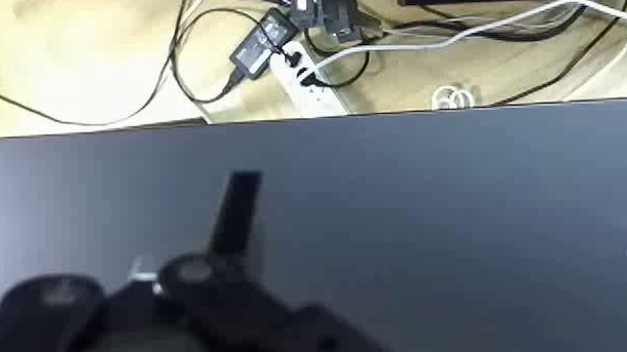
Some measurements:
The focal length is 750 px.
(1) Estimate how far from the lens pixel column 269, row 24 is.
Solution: 1.75 meters
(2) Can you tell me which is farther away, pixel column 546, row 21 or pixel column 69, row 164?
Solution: Pixel column 546, row 21
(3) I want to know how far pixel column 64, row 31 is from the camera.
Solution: 1.84 meters
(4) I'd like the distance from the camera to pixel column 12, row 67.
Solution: 1.89 meters
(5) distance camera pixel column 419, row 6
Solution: 1.66 meters
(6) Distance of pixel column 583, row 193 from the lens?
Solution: 0.68 meters
